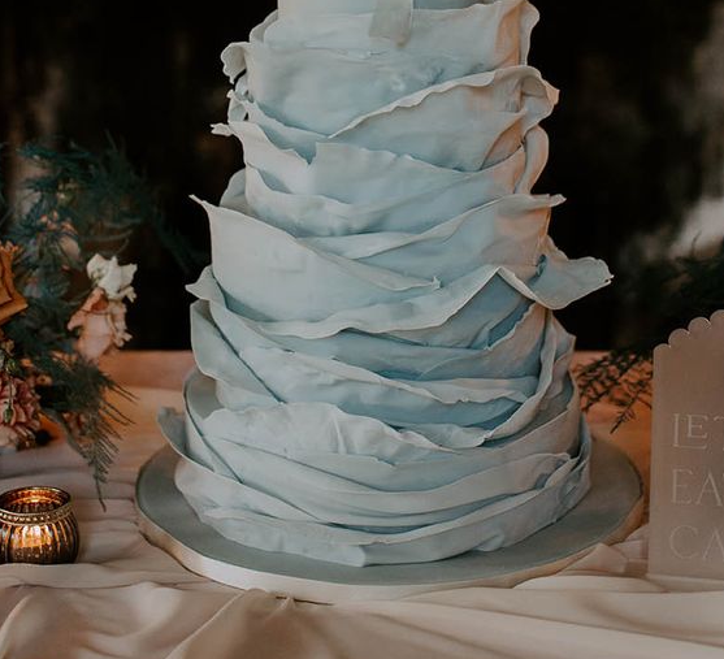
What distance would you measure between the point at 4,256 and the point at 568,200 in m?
1.33

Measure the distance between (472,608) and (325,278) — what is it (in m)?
0.26

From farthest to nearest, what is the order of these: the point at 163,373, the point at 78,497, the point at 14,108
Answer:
1. the point at 14,108
2. the point at 163,373
3. the point at 78,497

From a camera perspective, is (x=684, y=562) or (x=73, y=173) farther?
(x=73, y=173)

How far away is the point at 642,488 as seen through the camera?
105 cm

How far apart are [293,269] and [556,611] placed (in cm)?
31

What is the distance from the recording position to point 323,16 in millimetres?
902

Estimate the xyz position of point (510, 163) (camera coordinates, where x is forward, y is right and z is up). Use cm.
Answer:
(92, 12, 13)

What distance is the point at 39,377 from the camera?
3.55ft

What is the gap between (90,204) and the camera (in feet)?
3.89

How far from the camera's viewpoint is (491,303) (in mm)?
927

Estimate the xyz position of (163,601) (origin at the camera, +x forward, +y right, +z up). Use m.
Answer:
(0.84, -0.14, -0.19)

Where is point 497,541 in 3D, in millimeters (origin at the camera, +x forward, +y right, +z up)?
(925, 105, -164)

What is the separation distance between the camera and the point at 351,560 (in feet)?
2.93

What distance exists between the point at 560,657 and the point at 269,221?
392 mm

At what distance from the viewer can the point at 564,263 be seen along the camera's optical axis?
979mm

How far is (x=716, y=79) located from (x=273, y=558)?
155cm

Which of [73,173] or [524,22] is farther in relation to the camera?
[73,173]

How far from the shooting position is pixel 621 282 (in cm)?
223

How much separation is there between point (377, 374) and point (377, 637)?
7.5 inches

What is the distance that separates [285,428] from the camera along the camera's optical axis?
899mm

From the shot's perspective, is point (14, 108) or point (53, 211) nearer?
point (53, 211)

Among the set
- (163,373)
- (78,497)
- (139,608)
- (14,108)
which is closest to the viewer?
(139,608)
